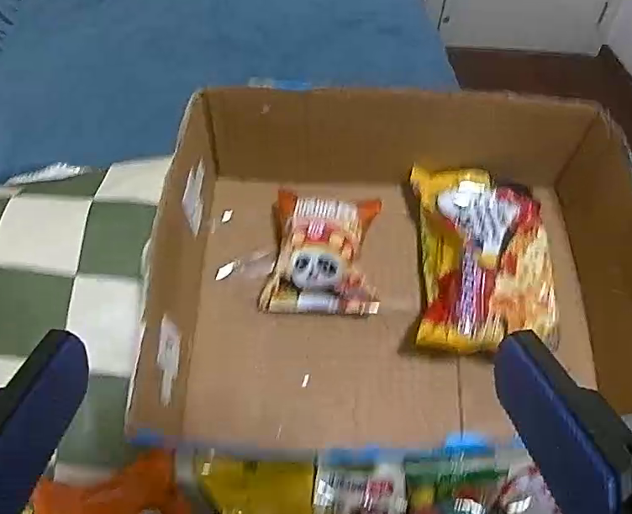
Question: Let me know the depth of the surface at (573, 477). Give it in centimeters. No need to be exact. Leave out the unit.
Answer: 8

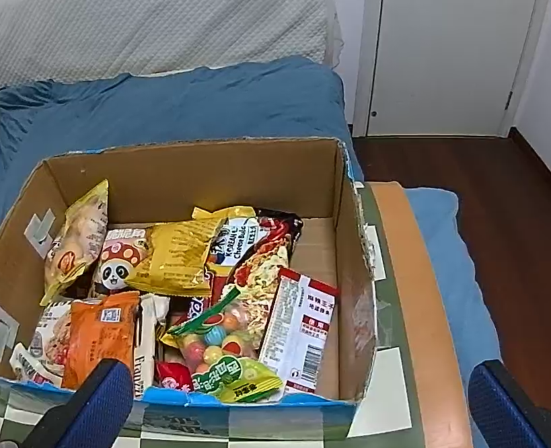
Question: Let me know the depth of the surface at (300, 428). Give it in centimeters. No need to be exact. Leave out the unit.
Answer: 26

